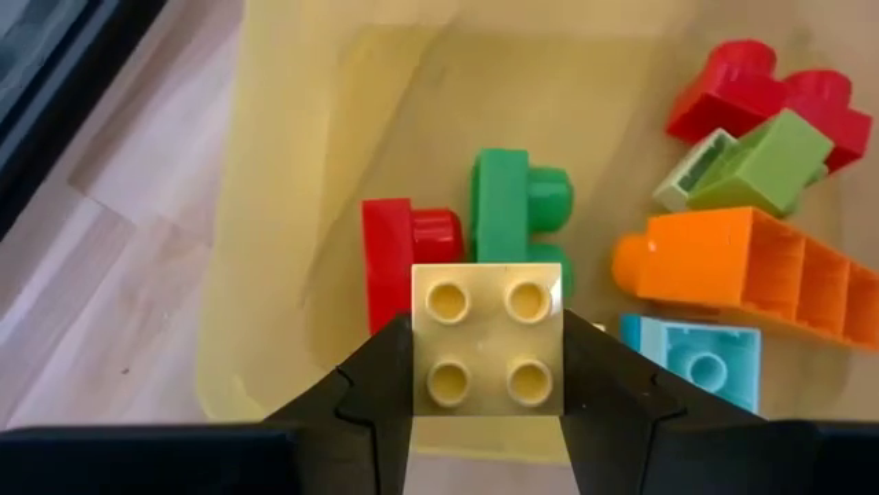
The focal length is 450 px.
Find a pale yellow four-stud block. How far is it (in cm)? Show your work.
Location: (489, 337)
Edge pixels: (487, 264), (487, 415)
Span in the image = 415 - 264 = 151 px
True span ≈ 3.1 cm
Distance = focal length * true span / span in the image = 450 * 3.1 / 151 = 9.2 cm
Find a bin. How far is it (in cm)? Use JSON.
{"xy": [275, 206], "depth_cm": 21.1}
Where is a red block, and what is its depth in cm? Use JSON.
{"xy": [407, 248], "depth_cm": 17.1}
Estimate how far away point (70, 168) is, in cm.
21.8
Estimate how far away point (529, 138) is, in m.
0.211
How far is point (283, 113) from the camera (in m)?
0.217
